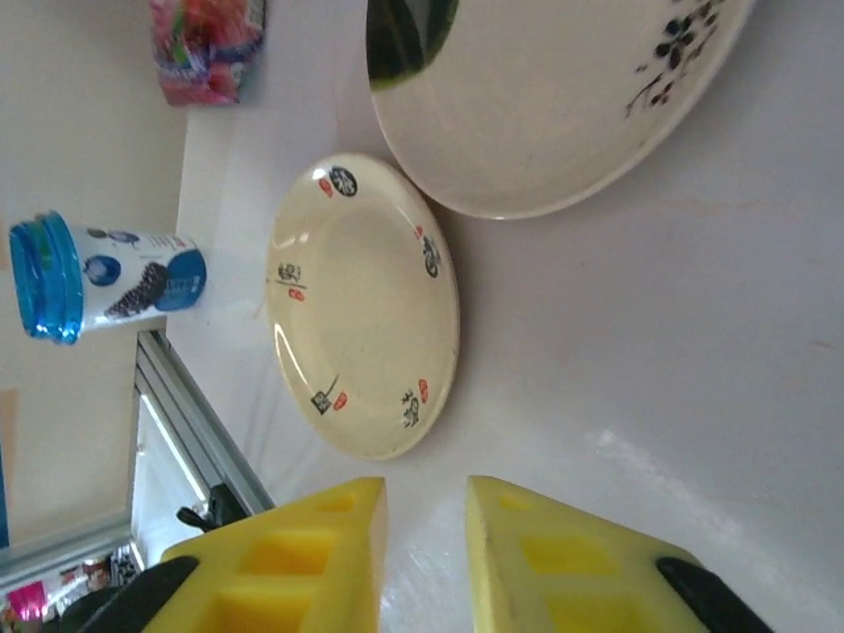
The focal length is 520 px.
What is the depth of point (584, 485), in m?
0.19
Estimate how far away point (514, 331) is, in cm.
20.5
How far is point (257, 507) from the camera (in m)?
0.40
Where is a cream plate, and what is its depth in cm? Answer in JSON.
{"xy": [361, 286], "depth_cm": 26.4}
